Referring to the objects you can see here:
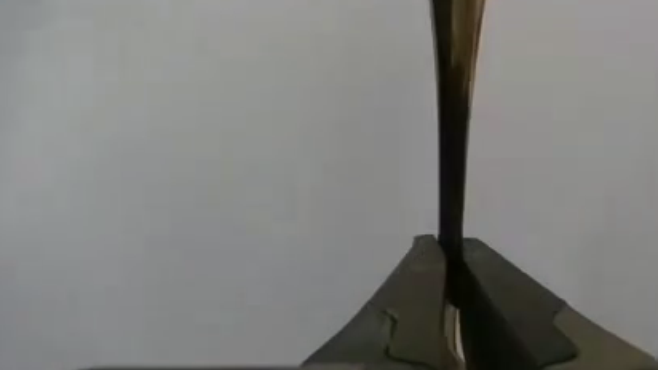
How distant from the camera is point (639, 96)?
14.7 cm

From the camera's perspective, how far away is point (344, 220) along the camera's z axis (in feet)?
0.49

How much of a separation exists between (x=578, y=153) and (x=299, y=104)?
85 mm

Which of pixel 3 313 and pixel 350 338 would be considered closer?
pixel 350 338

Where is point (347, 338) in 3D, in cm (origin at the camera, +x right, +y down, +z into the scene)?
(0.2, 1.9, 6.5)

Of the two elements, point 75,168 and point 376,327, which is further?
point 75,168

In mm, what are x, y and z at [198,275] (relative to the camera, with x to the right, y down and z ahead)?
(-35, 25, 149)

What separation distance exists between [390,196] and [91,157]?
0.08m

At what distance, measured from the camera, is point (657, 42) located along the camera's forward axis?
0.480ft

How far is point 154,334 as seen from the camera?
0.493ft

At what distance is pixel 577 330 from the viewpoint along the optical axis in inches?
2.47

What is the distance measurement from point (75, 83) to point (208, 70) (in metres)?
0.03

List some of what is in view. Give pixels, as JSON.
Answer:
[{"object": "dark utensil handle", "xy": [457, 53]}]

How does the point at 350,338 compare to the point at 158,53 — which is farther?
the point at 158,53

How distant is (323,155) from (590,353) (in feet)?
0.33

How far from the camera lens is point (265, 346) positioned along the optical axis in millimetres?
151

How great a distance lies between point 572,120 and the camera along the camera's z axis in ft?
0.48

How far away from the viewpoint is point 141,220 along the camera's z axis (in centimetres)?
14.8
